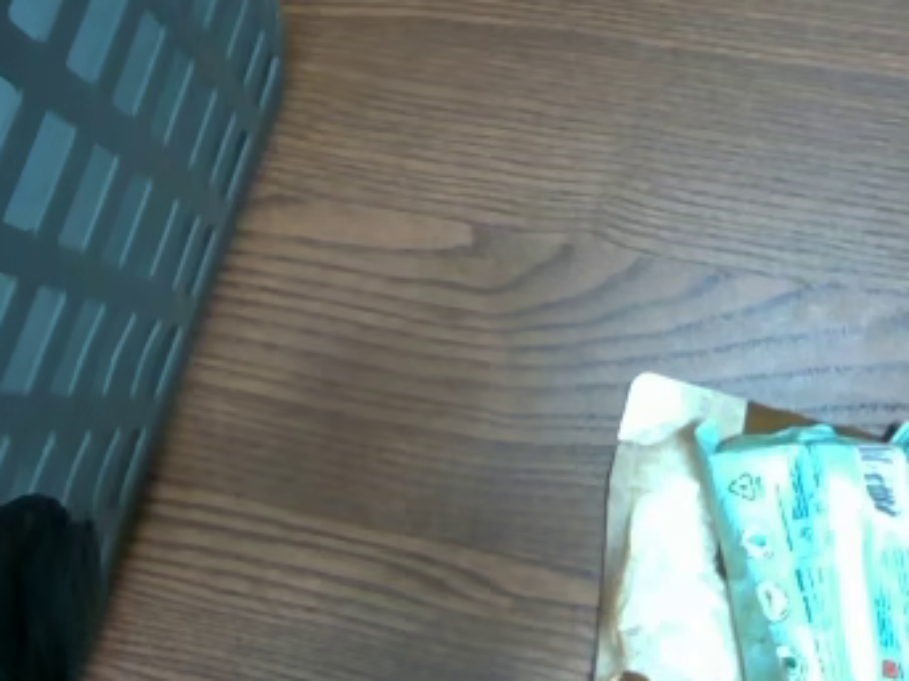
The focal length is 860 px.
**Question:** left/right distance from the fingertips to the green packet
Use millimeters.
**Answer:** right: 109

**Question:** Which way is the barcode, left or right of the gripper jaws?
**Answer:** right

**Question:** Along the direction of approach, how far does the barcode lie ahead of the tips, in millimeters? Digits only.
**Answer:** 161

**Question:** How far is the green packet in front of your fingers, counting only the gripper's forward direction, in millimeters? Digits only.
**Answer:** 148

